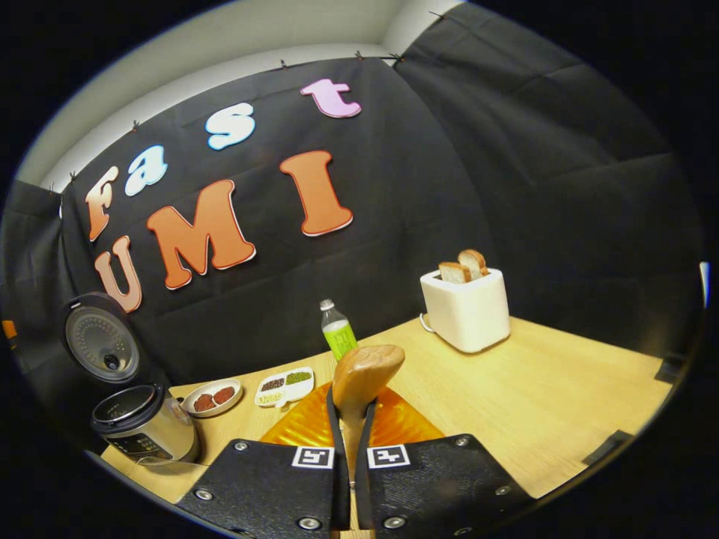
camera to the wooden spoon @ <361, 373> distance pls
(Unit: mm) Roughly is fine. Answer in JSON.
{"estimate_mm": 97}

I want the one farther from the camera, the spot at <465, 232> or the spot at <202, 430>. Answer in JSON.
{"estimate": "spot at <465, 232>"}

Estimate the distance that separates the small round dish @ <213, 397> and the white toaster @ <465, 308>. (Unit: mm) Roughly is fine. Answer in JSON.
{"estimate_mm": 672}

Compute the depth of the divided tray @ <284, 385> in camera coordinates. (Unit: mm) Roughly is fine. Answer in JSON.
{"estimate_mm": 500}

